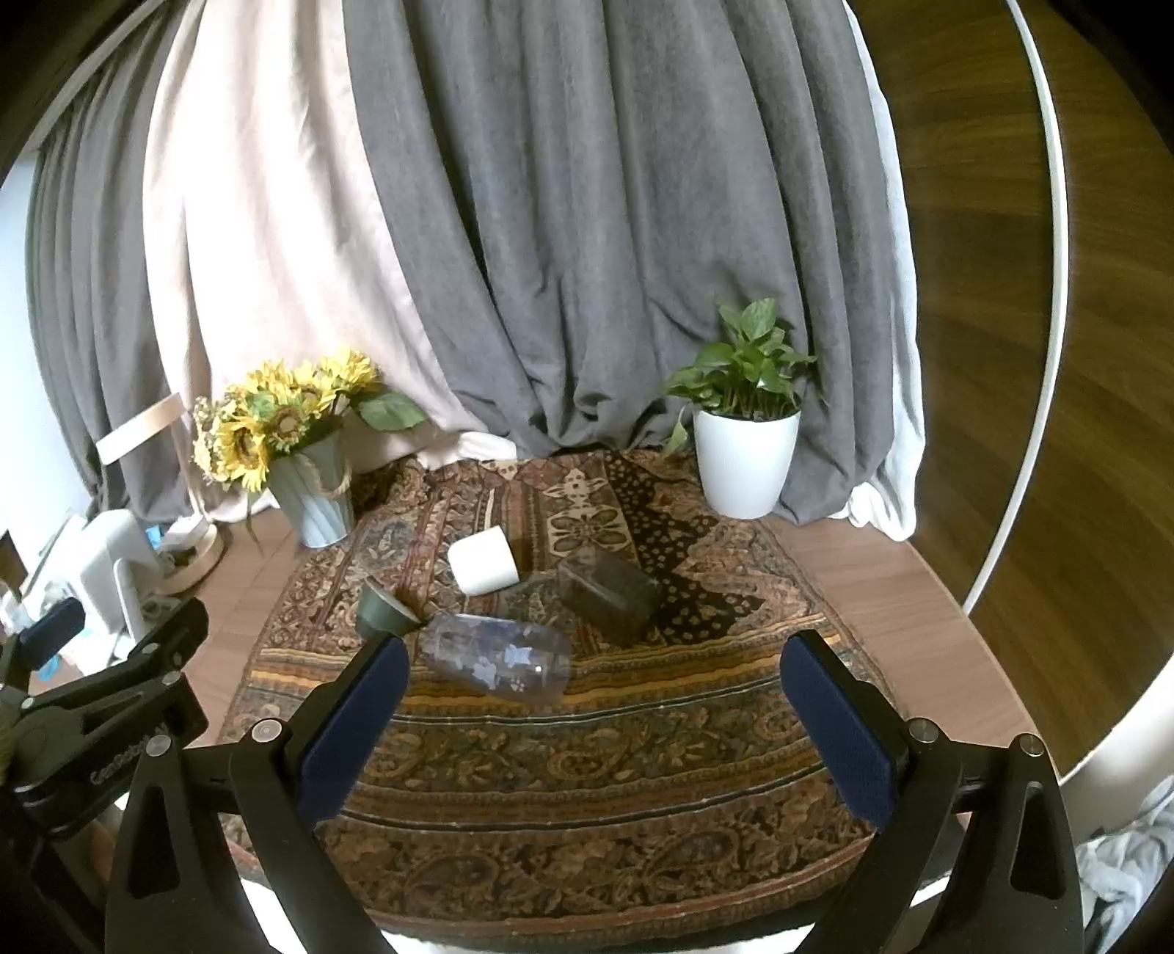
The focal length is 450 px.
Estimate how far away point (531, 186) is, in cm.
47.6
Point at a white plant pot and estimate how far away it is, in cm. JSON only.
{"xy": [745, 467], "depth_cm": 52.9}
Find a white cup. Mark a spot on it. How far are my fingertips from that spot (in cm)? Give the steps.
Where the fingertips would meet: pixel (596, 627), depth ≈ 12.9 cm
White cup: pixel (483, 562), depth ≈ 46.6 cm
Forward = object depth - fingertip depth = 46.6 - 12.9 = 33.7 cm
Right of the fingertips ≈ -11.7 cm
Down from the fingertips ≈ 2.6 cm
Distance = √(forward² + right² + down²) = √(33.7² + (-11.7)² + 2.6²) = 35.8 cm
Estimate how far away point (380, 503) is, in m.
0.689
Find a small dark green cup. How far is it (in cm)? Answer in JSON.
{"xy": [386, 610], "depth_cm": 40.4}
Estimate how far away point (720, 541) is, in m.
0.543
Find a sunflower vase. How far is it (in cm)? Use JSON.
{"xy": [318, 500], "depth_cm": 54.9}
